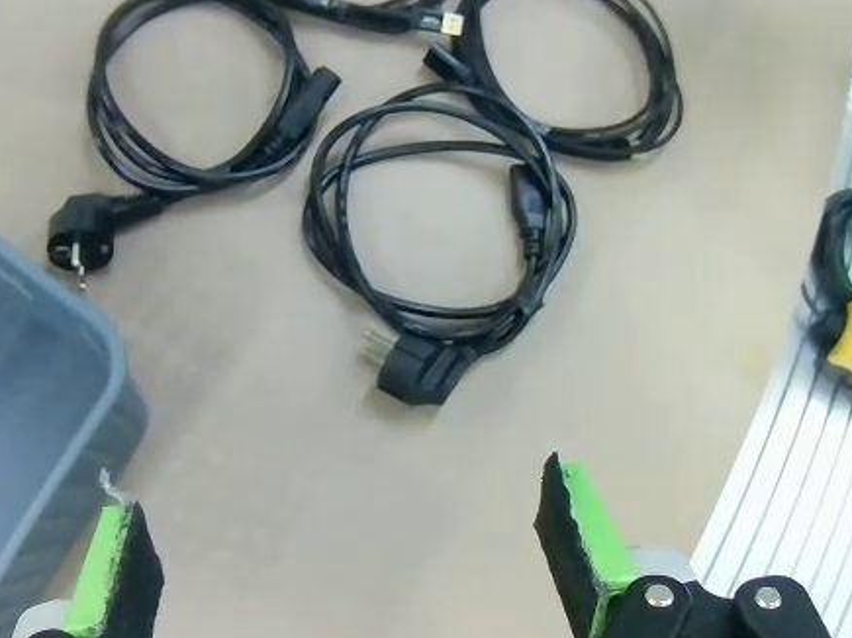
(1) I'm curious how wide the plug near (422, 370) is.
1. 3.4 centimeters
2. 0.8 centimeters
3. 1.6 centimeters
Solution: 1
